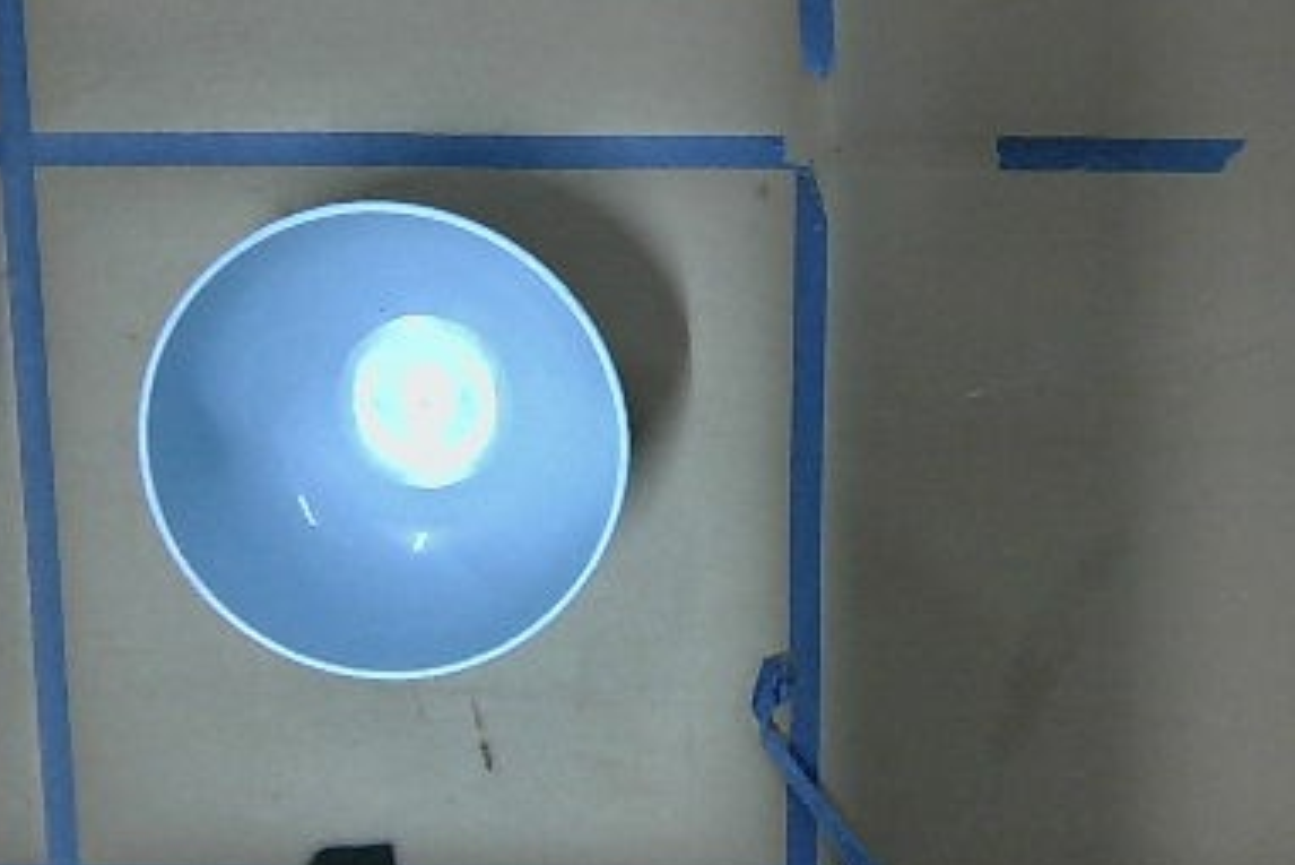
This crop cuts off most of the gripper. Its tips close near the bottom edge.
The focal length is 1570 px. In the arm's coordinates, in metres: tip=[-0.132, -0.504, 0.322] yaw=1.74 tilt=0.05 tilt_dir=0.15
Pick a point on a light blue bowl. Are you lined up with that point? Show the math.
Light blue bowl: at (381, 442)
Spot straight below the gripper: (809, 312)
Error right in the picture ≈ -0.135 m
Error up in the picture ≈ -0.040 m
Picture right, in the arm's axes = (cos(yaw), sin(yaw)) = (cos(1.74), sin(1.74)) = (-0.168, 0.986)
Picture up, in the arm's axes = (-sin(yaw), cos(yaw)) = (-0.986, -0.168)
Move = error right · picture right + error up · picture up = -0.135 · (-0.168, 0.986) + (-0.040) · (-0.986, -0.168) = (0.062, -0.126) m
Target = tip + move = (-0.132, -0.504) + (0.062, -0.126) = (-0.070, -0.630) m
Length of the move = √(0.062² + (-0.126)²) = 0.140 m
Lined up (within 0.02 m)? 0.140 ≥ 0.02, so no
